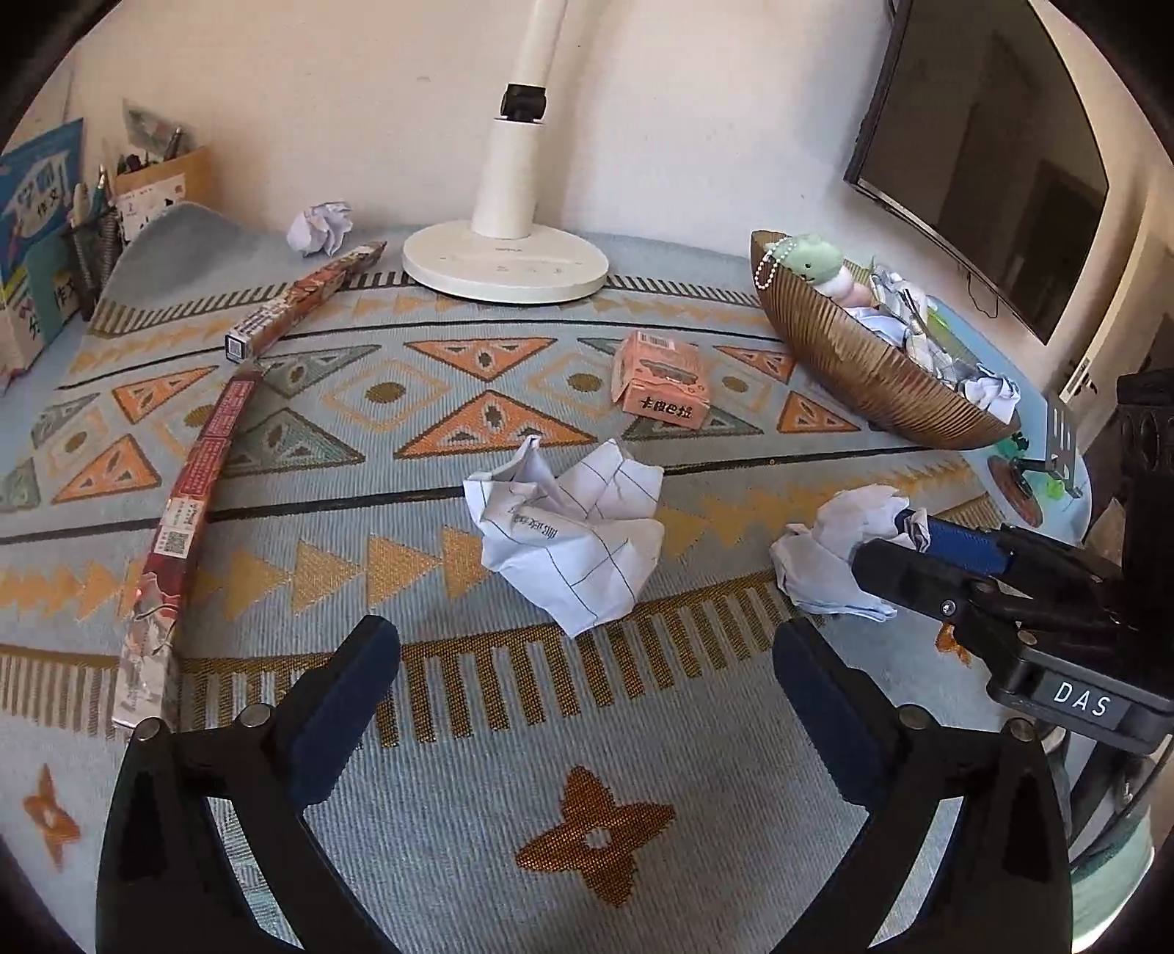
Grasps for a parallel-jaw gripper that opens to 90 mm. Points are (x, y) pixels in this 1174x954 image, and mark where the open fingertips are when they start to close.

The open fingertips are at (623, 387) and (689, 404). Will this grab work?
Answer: No

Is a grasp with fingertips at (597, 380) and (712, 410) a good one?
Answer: Yes

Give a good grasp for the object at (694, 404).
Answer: [[595, 371], [713, 398]]

